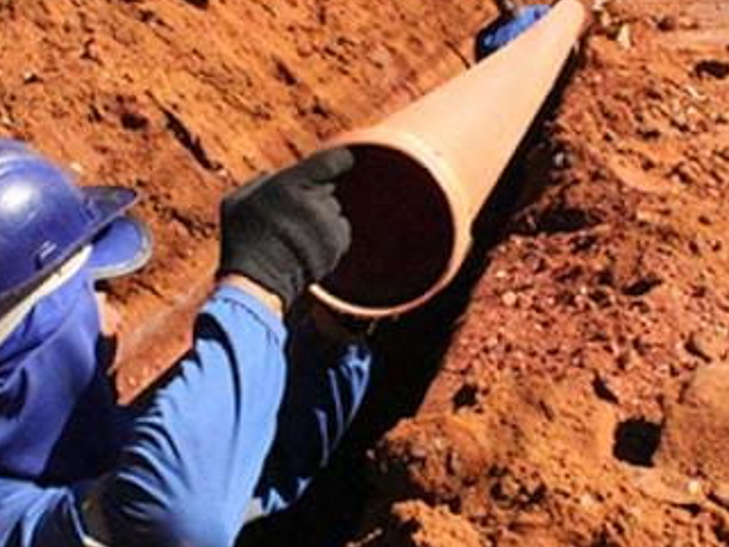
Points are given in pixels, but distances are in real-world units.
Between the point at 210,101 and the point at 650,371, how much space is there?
527 cm

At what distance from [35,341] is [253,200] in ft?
1.54

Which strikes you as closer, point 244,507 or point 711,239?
point 244,507

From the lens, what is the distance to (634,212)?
5.20 metres

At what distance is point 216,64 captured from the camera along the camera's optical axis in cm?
903

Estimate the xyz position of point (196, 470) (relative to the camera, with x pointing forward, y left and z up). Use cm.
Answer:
(200, 25, -30)

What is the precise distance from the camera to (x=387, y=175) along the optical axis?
311 cm

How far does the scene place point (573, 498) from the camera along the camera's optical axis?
2796 mm

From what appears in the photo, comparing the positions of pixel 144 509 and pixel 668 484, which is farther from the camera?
pixel 668 484

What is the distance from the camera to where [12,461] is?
233 cm

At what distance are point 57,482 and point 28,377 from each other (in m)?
0.22

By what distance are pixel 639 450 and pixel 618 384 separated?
350 millimetres

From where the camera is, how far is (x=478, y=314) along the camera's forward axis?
457cm

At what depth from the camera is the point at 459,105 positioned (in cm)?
373

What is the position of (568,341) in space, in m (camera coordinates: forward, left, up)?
(4.09, -0.62, -0.21)

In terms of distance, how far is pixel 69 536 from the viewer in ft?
6.66

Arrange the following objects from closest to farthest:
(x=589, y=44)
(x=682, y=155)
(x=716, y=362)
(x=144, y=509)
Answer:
1. (x=144, y=509)
2. (x=716, y=362)
3. (x=682, y=155)
4. (x=589, y=44)

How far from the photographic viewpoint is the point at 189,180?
7.55 metres

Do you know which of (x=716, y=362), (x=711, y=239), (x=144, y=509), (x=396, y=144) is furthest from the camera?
(x=711, y=239)

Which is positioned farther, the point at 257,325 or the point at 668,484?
the point at 668,484

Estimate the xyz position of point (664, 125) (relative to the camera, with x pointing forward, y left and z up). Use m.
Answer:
(7.97, -1.76, 0.86)

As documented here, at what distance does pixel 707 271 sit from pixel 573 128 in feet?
6.99

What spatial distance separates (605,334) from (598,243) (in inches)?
36.7
